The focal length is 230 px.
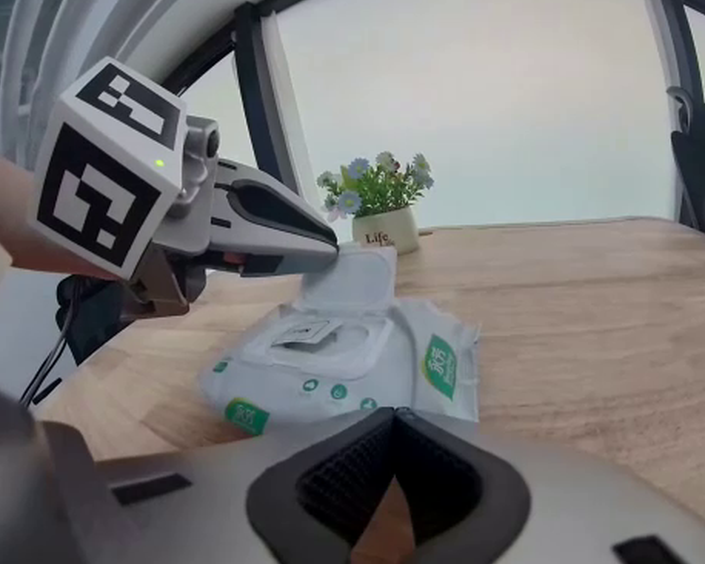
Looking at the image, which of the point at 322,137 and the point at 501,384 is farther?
the point at 322,137

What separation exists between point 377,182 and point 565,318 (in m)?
0.333

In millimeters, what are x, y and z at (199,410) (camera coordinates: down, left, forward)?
(106, 135, 170)

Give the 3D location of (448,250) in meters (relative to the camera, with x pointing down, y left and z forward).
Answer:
(-0.055, -0.159, 0.366)

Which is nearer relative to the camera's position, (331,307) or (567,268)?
(331,307)

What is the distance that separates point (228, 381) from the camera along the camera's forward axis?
0.447 feet

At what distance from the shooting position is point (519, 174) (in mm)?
643

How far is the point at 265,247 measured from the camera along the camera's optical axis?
141 mm

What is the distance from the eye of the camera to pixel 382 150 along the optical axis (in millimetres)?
780

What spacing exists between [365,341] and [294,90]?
1.049 meters

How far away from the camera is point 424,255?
375 mm

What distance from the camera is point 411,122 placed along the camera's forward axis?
703 mm

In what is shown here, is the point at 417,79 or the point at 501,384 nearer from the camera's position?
the point at 501,384

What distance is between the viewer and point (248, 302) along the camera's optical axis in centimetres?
37.5

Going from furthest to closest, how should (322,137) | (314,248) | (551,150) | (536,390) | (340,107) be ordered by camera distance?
(322,137), (340,107), (551,150), (314,248), (536,390)

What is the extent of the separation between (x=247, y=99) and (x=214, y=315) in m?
0.870

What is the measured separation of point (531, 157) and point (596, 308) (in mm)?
757

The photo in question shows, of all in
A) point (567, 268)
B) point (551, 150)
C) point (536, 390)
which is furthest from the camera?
point (551, 150)

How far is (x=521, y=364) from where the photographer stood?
0.125 meters

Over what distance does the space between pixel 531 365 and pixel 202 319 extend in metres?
0.443

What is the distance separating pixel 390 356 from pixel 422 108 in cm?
86.2

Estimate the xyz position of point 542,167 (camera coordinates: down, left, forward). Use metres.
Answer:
(-0.415, -0.635, 0.598)

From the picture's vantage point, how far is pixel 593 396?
0.080m
